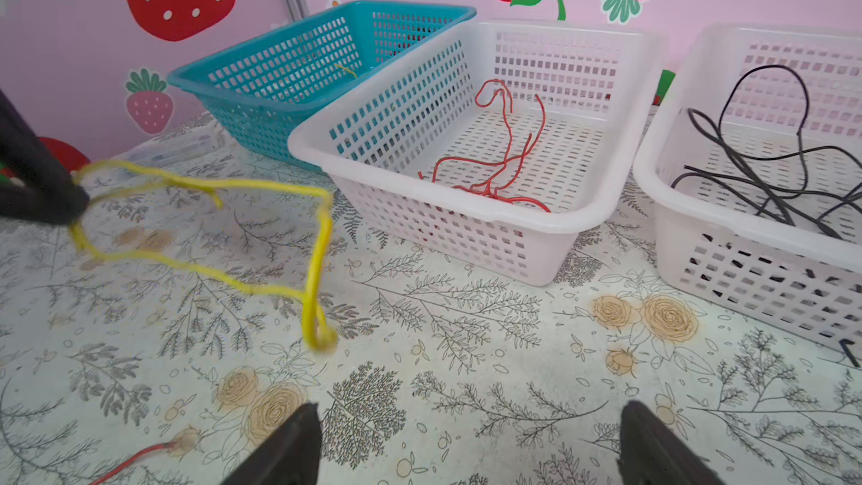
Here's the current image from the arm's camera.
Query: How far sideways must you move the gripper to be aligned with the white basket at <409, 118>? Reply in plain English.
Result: Laterally, the white basket at <409, 118> lies away from the gripper tips by 6.5 cm left.
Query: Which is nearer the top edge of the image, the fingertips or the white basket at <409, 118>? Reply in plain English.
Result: The white basket at <409, 118> is closer to the top edge than the fingertips.
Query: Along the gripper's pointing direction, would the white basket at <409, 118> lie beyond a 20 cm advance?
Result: yes
